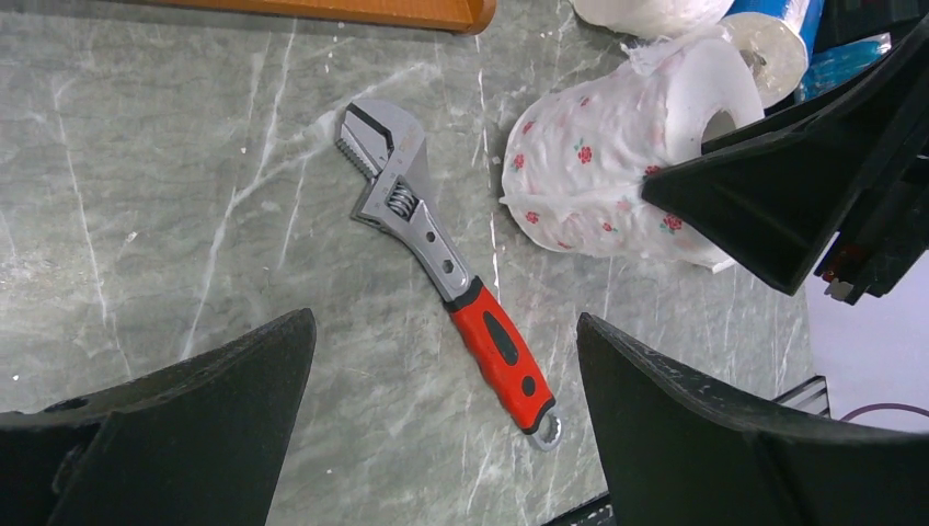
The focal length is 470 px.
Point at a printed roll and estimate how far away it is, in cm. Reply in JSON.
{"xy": [608, 130], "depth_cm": 24.2}
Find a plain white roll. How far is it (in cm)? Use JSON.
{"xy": [666, 24], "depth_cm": 37.9}
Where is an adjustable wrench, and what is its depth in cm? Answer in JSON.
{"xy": [381, 136], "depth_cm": 25.8}
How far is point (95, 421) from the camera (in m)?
0.063
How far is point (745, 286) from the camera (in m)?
0.561
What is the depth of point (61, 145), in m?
0.186
